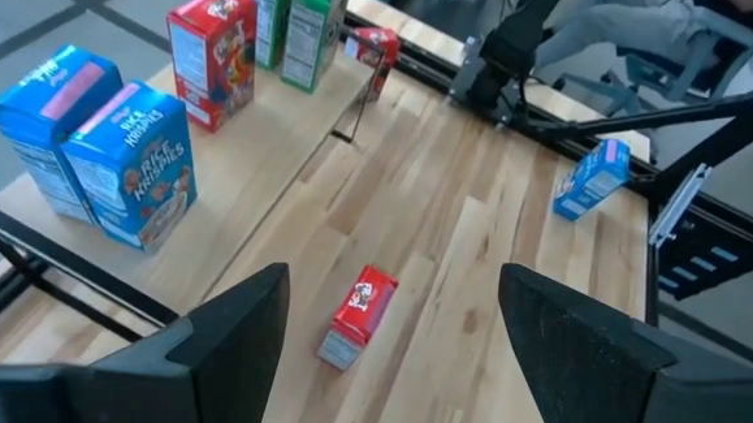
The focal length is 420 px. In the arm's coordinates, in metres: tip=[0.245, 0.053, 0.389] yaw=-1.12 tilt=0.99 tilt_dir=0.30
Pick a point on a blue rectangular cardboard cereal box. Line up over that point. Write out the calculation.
Blue rectangular cardboard cereal box: at (129, 147)
Spot straight below the gripper: below the image
Offset right in the image ≈ -0.134 m
Offset up in the image ≈ 0.141 m
Image right, in the arm's axes = (cos(yaw), sin(yaw)) = (cos(-1.12), sin(-1.12)) = (0.436, -0.900)
Image up, in the arm's axes = (-sin(yaw), cos(yaw)) = (0.900, 0.436)
Move = offset right × image right + offset up × image up = -0.134 × (0.436, -0.900) + 0.141 × (0.900, 0.436) = (0.068, 0.182) m
Target = tip + move = (0.245, 0.053) + (0.068, 0.182) = (0.313, 0.235) m
Length of the move = √(0.068² + 0.182²) = 0.194 m
Already lined up (within 0.02 m)? 0.194 ≥ 0.02, so no
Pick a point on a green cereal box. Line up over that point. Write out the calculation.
Green cereal box: at (320, 22)
Spot straight below the gripper: below the image
Offset right in the image ≈ -0.021 m
Offset up in the image ≈ 0.357 m
Image right, in the arm's axes = (cos(yaw), sin(yaw)) = (cos(-1.12), sin(-1.12)) = (0.436, -0.900)
Image up, in the arm's axes = (-sin(yaw), cos(yaw)) = (0.900, 0.436)
Move = offset right × image right + offset up × image up = -0.021 × (0.436, -0.900) + 0.357 × (0.900, 0.436) = (0.312, 0.175) m
Target = tip + move = (0.245, 0.053) + (0.312, 0.175) = (0.557, 0.228) m
Length of the move = √(0.312² + 0.175²) = 0.358 m
Already lined up (within 0.02 m)? 0.358 ≥ 0.02, so no
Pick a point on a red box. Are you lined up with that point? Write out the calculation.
Red box: at (212, 26)
Spot straight below the gripper: below the image
Offset right in the image ≈ -0.110 m
Offset up in the image ≈ 0.279 m
Image right, in the arm's axes = (cos(yaw), sin(yaw)) = (cos(-1.12), sin(-1.12)) = (0.436, -0.900)
Image up, in the arm's axes = (-sin(yaw), cos(yaw)) = (0.900, 0.436)
Move = offset right × image right + offset up × image up = -0.110 × (0.436, -0.900) + 0.279 × (0.900, 0.436) = (0.203, 0.221) m
Target = tip + move = (0.245, 0.053) + (0.203, 0.221) = (0.448, 0.274) m
Length of the move = √(0.203² + 0.221²) = 0.300 m
Lined up (within 0.02 m)? 0.300 ≥ 0.02, so no
